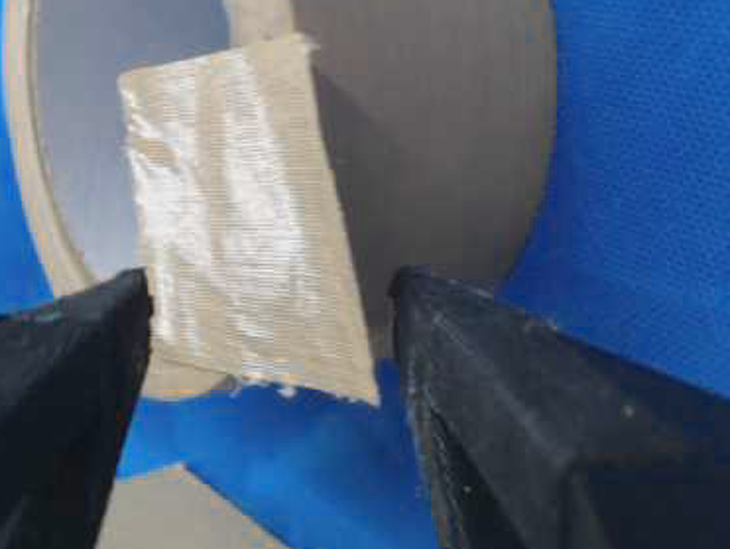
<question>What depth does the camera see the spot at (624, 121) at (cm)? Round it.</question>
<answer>Somewhere near 18 centimeters.</answer>
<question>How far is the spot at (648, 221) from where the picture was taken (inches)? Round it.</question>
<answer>The camera is 7 inches from the spot at (648, 221).</answer>
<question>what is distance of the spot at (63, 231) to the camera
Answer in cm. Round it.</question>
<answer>It's about 23 centimeters away.</answer>
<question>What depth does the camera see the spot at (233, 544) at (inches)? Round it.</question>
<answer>Roughly 10 inches.</answer>
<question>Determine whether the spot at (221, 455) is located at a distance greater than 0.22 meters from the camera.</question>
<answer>yes</answer>
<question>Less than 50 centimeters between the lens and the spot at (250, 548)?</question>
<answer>yes</answer>
